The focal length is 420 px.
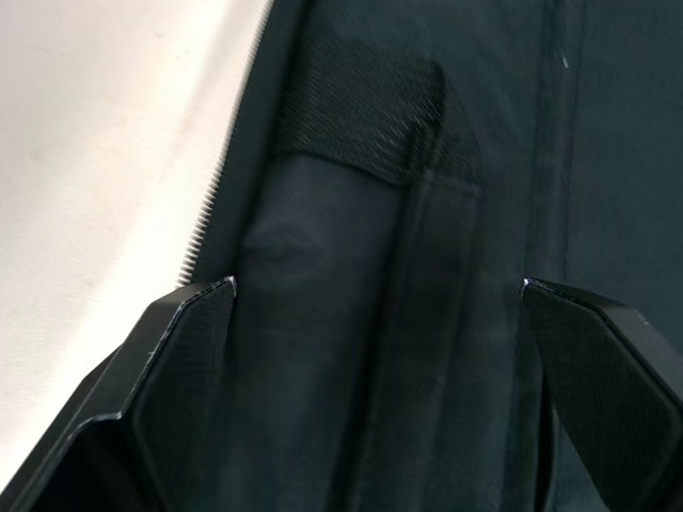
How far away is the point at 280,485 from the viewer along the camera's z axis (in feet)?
0.324

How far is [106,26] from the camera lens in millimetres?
139

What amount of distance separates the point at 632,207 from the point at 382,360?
10.0 centimetres

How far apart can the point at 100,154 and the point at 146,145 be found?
14mm

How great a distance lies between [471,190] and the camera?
0.397ft

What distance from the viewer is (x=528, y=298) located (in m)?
0.101

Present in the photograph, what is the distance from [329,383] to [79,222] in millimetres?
86

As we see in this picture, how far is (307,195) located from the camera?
107 millimetres

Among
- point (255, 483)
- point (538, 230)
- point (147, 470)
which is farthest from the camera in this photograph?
point (538, 230)

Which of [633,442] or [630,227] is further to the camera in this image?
[630,227]

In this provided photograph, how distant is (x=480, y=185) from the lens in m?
0.122

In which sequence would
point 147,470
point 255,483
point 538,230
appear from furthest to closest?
point 538,230 → point 255,483 → point 147,470

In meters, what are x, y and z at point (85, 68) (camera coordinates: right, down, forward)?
(-0.083, -0.060, 0.134)

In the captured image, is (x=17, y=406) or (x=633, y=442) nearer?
(x=633, y=442)

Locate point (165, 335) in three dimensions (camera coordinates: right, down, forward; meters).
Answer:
(-0.028, 0.013, 0.068)

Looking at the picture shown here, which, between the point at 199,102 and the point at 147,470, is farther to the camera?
the point at 199,102

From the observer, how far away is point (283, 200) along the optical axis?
0.106 metres

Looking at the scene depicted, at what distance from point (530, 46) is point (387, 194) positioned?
0.078 meters

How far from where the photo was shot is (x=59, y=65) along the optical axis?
13.3cm

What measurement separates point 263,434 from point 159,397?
4.4cm

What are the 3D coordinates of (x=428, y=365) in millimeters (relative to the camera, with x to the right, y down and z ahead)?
(23, 29, 109)

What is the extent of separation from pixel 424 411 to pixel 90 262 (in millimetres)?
100

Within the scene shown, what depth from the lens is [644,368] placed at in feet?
0.205
